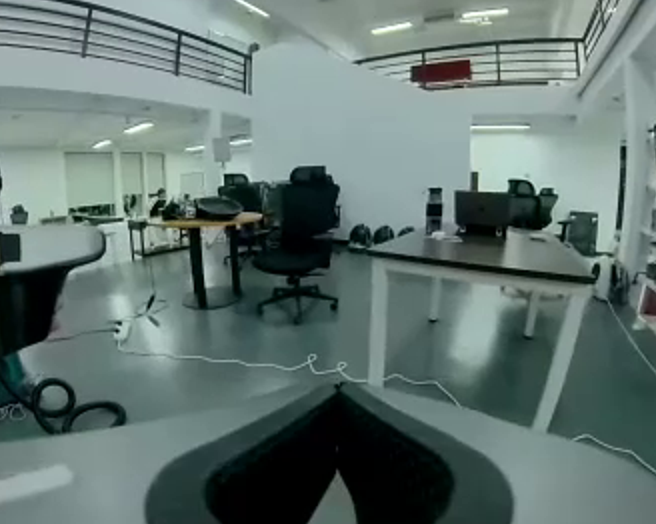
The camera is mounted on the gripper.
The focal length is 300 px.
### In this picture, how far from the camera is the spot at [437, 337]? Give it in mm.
around 1923 mm

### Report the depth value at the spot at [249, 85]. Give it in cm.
around 504.8 cm

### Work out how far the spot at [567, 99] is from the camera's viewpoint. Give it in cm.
around 357.6 cm

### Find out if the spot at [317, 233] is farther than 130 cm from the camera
yes

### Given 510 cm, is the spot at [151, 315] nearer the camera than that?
yes

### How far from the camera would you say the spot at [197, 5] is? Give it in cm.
around 424.4 cm

